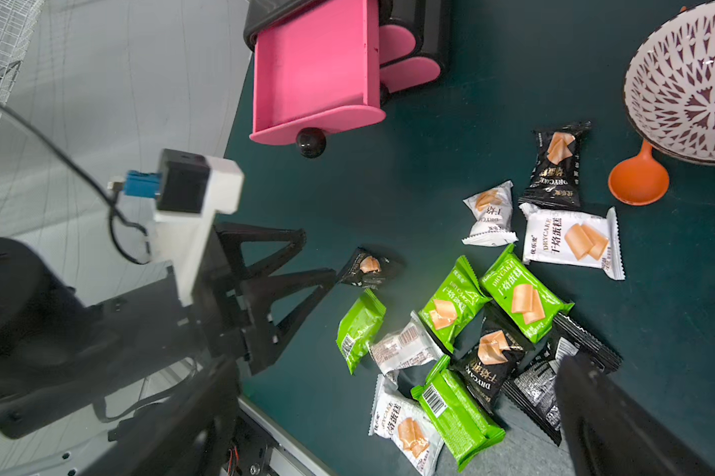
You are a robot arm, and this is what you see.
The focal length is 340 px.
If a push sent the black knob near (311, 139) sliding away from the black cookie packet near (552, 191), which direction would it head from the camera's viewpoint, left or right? Left.
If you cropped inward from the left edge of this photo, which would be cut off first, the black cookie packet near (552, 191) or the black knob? The black knob.
